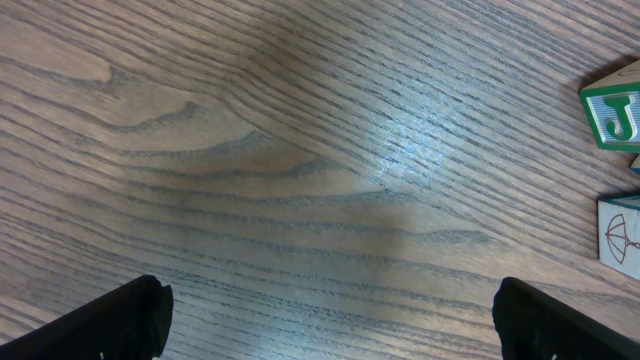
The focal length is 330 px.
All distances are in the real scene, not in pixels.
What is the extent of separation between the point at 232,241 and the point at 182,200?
3.0cm

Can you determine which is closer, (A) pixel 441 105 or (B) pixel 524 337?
(B) pixel 524 337

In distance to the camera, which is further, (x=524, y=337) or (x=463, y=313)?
(x=463, y=313)

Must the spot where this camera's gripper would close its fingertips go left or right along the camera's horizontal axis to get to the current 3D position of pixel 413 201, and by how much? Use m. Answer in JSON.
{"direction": "right", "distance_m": 0.043}

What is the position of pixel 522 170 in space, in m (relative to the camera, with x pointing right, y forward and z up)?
(0.092, 0.148, 0.005)

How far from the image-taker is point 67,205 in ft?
0.488

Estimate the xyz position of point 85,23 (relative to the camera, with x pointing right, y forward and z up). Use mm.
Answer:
(-101, 137, 67)

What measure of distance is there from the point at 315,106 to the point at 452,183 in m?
0.071

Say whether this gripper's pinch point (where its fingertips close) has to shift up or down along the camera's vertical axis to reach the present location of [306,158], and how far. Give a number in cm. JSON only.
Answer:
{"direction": "up", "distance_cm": 4.4}

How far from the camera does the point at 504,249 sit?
0.153 meters

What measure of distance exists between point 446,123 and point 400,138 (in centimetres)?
2.1

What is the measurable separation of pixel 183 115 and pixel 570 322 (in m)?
0.148

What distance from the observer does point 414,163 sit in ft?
0.483

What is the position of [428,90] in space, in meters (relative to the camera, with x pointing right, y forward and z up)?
(0.047, 0.142, 0.040)

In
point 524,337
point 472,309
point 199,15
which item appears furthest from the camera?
point 472,309

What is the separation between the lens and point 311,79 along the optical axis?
0.464ft

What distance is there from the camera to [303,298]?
0.513ft

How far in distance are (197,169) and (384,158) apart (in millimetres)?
85

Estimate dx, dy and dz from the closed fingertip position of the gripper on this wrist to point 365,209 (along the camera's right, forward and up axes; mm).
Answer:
(21, 55, 20)

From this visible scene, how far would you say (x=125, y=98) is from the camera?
14.2 centimetres

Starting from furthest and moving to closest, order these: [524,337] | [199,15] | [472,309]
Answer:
[472,309] → [199,15] → [524,337]

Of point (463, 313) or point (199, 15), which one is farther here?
point (463, 313)

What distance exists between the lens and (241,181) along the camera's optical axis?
148 mm

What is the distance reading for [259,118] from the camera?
144 mm

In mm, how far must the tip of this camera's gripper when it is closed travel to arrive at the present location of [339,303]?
67

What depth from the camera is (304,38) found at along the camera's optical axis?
0.139 metres
